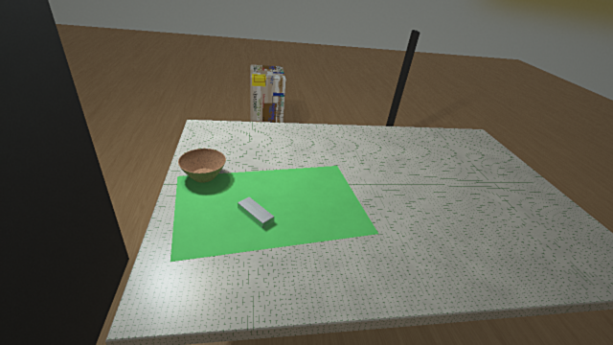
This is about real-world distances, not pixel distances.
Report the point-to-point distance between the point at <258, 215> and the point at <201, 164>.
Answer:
about 23.6 cm
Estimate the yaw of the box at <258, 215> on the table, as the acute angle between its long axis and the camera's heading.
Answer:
about 51 deg
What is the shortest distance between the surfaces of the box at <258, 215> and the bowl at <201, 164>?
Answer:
about 9.7 cm
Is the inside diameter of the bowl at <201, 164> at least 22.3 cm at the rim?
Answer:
no
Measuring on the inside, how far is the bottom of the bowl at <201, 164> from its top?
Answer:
about 4.3 cm
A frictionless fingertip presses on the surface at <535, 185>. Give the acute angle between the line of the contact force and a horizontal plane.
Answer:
about 90 deg
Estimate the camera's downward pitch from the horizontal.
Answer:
about 34 deg
